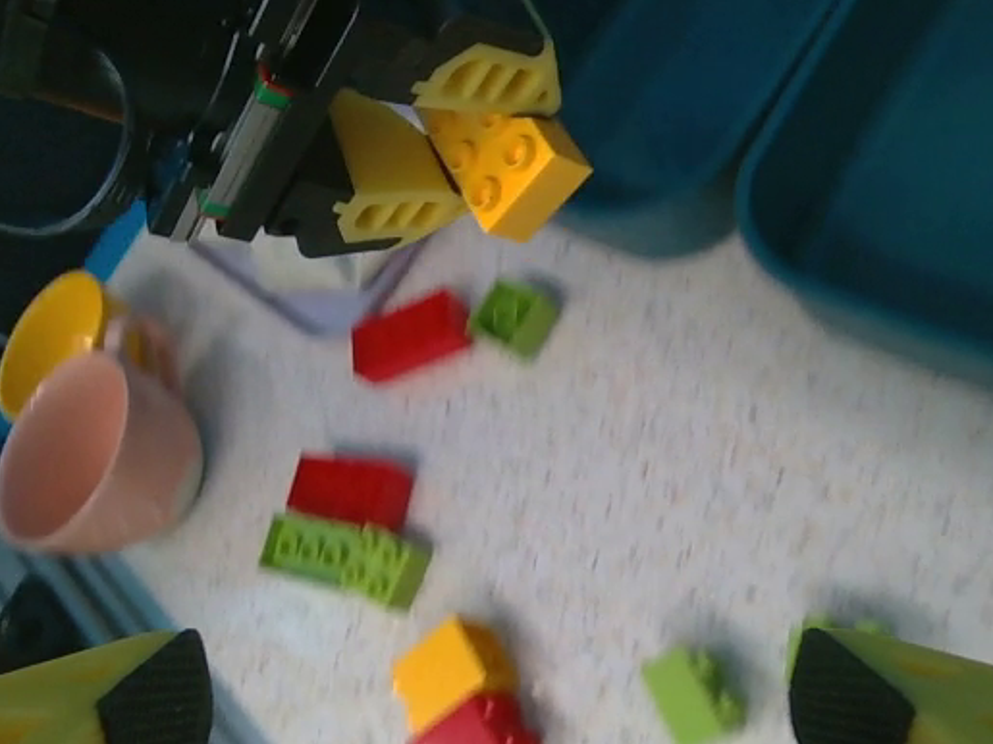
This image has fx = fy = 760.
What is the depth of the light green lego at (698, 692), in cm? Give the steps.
Real span ≈ 2.6 cm
Endpoints: (658, 712), (722, 681)
Apparent span = √((722 − 658)² + (712 − 681)²) = 71 px
Distance = focal length × real span ÷ apparent span = 760 × 2.6 ÷ 71 = 27.8 cm
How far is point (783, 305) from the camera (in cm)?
32.8
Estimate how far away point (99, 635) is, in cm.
47.3
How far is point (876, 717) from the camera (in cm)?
7.4
